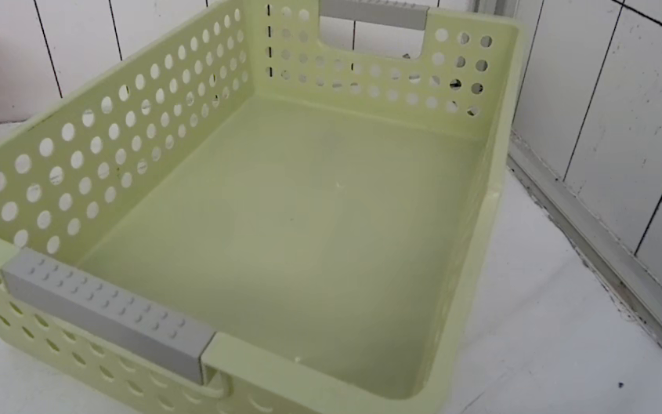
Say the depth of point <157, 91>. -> ~31.8 cm
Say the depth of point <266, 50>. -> ~41.5 cm
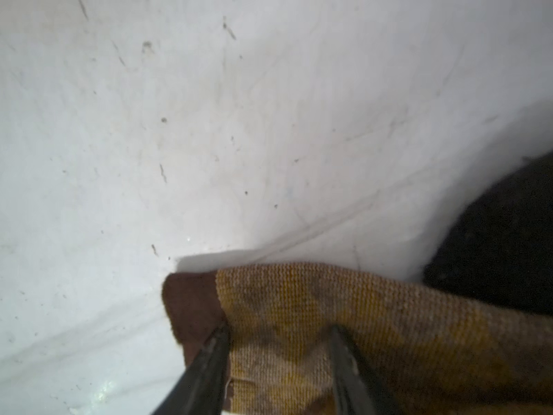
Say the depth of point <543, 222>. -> ~6.4 cm
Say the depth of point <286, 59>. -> ~7.0 cm
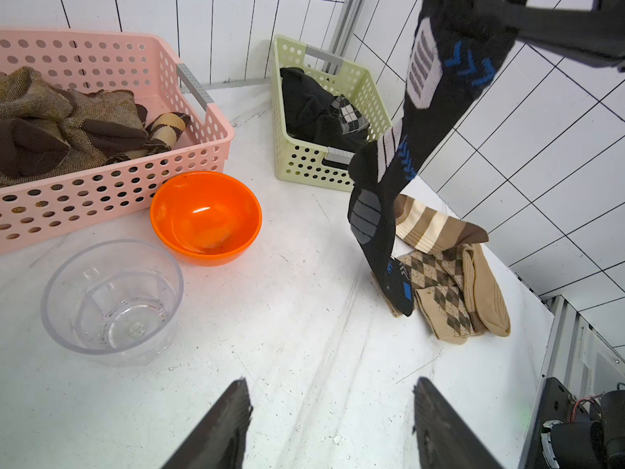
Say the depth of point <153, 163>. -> ~28.9 cm
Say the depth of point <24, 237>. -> ~26.6 cm
